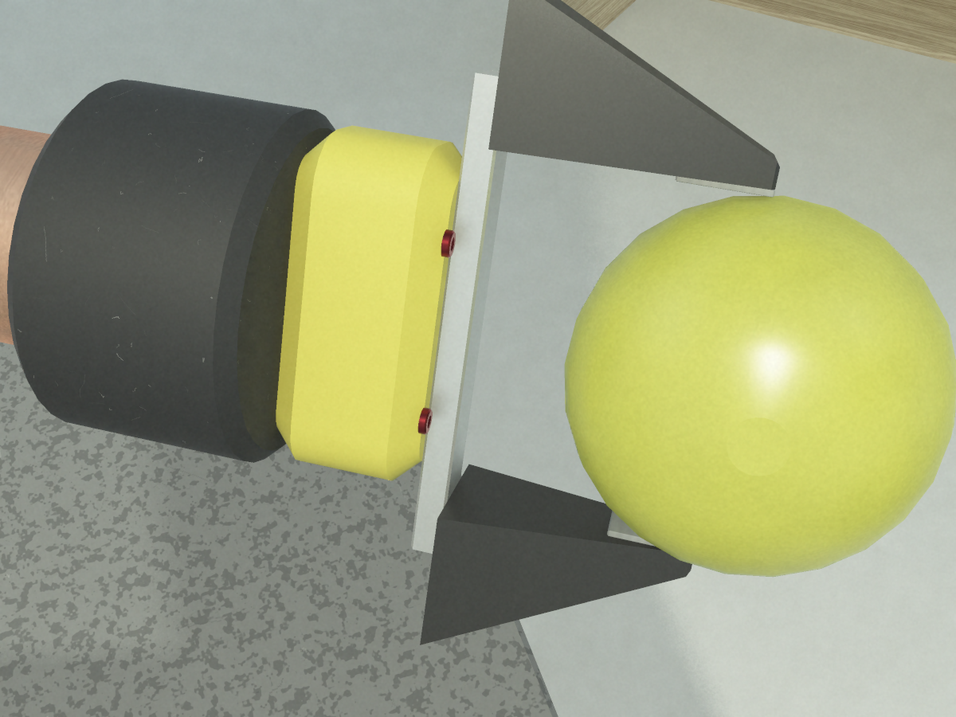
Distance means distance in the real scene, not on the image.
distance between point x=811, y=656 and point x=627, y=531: 1.15 m.
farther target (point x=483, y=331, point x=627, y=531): Point x=483, y=331.
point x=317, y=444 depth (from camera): 0.21 m.
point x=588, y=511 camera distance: 0.22 m.
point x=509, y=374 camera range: 1.47 m.
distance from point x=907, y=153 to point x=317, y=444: 1.69 m.
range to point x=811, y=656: 1.26 m.
